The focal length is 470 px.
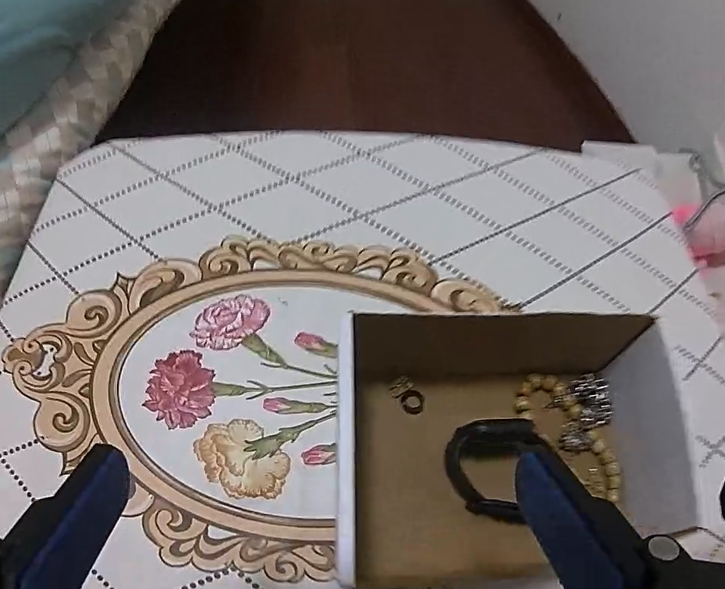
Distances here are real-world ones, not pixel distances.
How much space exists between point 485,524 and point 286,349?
0.497 ft

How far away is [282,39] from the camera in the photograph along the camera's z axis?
1.299 meters

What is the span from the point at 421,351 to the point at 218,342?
0.395ft

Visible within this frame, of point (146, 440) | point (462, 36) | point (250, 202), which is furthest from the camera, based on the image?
point (462, 36)

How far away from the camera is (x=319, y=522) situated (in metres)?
0.223

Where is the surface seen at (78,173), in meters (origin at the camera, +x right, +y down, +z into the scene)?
(-0.239, -0.106, 0.341)

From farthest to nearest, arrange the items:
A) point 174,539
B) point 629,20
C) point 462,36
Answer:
point 462,36
point 629,20
point 174,539

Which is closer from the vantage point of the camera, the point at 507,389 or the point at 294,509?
the point at 294,509

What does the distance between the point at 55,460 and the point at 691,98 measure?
1.209 m

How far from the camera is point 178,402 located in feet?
0.819

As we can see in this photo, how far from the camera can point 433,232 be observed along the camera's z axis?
1.089ft

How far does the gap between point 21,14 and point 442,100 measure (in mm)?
1046

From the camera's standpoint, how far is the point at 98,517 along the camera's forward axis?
0.084 m

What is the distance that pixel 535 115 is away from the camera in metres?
1.187

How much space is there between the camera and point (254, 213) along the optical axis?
1.077 feet

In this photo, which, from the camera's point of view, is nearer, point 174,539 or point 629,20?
point 174,539

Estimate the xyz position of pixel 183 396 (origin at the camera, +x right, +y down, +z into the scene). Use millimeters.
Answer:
(-102, 59, 252)

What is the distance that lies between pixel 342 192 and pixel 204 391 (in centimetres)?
17.6

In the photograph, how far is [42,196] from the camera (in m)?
0.356

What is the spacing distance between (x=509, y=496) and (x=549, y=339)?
8.8cm

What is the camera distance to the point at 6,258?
0.317 m

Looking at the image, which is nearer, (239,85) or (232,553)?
(232,553)

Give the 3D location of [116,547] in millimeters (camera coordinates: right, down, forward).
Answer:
(-129, 135, 200)
